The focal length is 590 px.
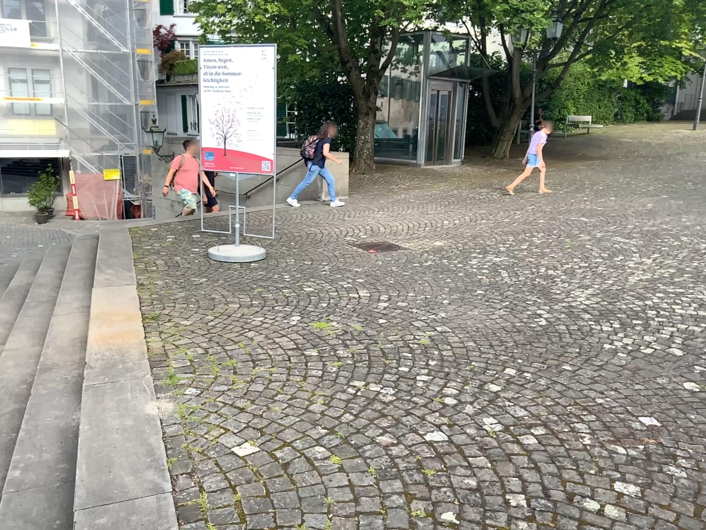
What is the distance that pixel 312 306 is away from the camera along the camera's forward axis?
4895 millimetres

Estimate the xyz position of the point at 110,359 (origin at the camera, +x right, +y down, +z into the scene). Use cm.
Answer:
(-146, 58, 363)

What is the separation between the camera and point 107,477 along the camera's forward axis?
2414mm

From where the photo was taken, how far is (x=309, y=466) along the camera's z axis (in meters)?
2.59

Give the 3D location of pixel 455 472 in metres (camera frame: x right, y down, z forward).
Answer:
(0.47, 0.90, 2.56)

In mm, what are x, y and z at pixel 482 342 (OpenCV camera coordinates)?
(971, 552, 4215)

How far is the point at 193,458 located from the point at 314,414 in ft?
2.28

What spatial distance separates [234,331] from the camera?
4.25 m

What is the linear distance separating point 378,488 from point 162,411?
1.23m

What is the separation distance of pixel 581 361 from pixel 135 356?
2888 millimetres

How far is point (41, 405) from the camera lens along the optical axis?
11.0ft

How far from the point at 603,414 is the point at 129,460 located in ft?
7.86

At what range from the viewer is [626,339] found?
13.9 ft

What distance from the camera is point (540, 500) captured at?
2.38 m

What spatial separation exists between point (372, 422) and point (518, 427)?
74 centimetres

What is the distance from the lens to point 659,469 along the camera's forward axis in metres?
2.63

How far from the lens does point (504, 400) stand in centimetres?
330

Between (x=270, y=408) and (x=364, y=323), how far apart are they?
1.57 metres
